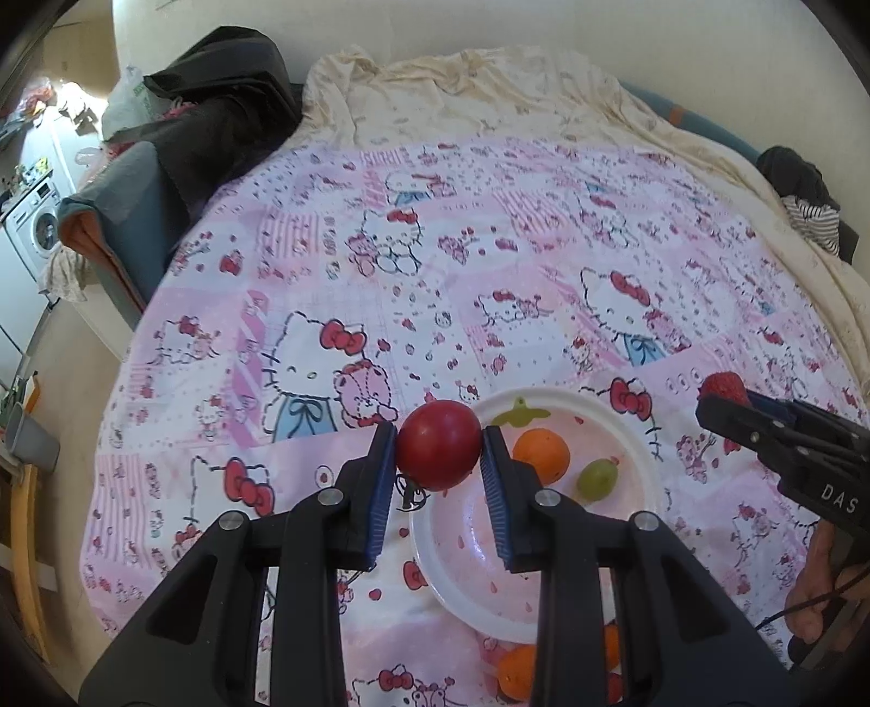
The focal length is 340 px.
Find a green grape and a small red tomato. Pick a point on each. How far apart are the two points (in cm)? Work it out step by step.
Green grape: at (596, 479), depth ≈ 21.9 cm
Small red tomato: at (439, 438), depth ≈ 10.7 cm
Difference in the image plane ≈ 13.8 cm
Depth difference = 21.9 − 10.7 = 11.2 cm
Distance = √(difference in the image plane² + depth difference²) = √(13.8² + 11.2²) = 17.8 cm
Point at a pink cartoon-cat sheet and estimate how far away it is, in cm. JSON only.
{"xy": [336, 293], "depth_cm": 32.8}
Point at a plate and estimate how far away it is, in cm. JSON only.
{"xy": [451, 531], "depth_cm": 21.2}
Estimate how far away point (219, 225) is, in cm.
31.1
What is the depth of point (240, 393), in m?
0.239
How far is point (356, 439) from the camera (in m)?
0.236
